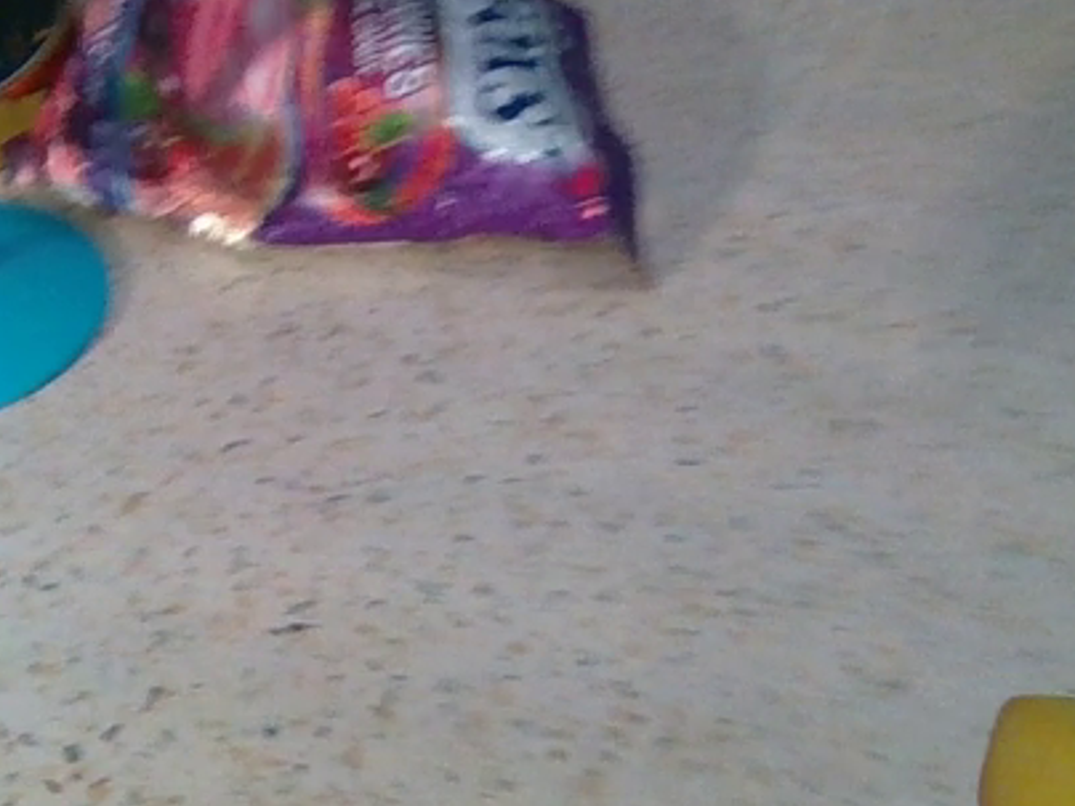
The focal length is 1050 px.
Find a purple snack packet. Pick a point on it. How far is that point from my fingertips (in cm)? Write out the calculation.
Where the fingertips would meet: at (463, 756), depth ≈ 9.3 cm
Purple snack packet: at (246, 94), depth ≈ 27.4 cm
Ahead = object depth - fingertip depth = 27.4 - 9.3 = 18.1 cm
Right of the fingertips ≈ -5.5 cm
Down from the fingertips ≈ -10.7 cm
Distance = √(ahead² + right² + down²) = √(18.1² + (-5.5)² + (-10.7)²) = 21.7 cm
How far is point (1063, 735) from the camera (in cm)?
8.2
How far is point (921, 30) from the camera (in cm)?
37.2
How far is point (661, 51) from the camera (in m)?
0.35
